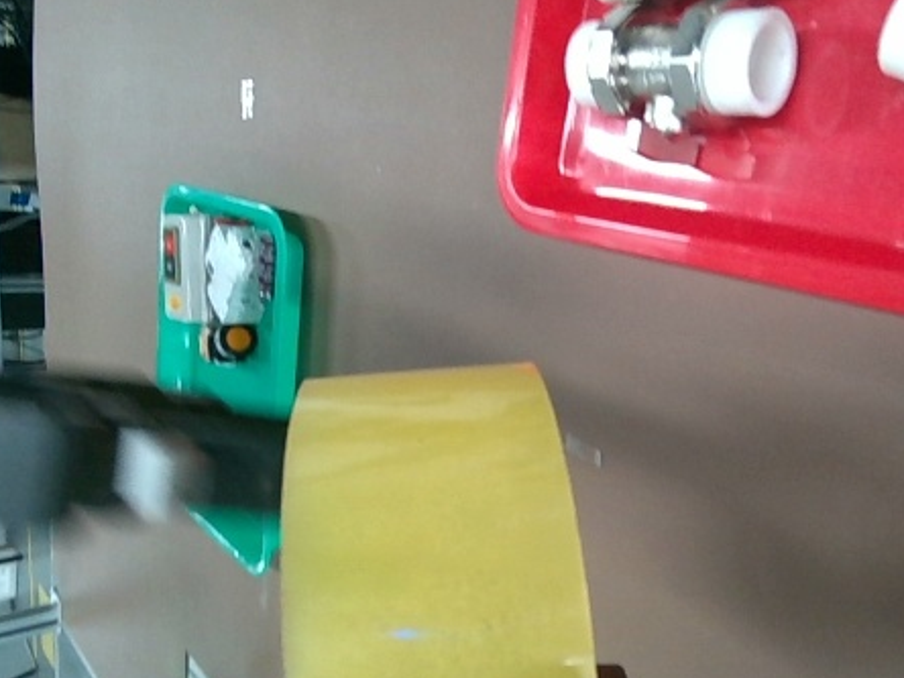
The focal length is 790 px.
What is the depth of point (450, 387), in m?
0.150
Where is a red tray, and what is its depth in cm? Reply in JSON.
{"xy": [862, 198], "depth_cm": 32.7}
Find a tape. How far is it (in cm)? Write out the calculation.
Position in the image: (440, 662)
Edges: (285, 646), (589, 620)
Apparent size = √((589 − 285)² + (646 − 620)²) = 305 px
Physical size ≈ 4.8 cm
Depth = focal length × physical size / apparent size = 790 × 4.8 / 305 = 12.4 cm
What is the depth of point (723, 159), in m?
0.371
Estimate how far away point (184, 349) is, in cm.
82.4
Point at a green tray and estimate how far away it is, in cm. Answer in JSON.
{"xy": [259, 387], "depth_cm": 73.2}
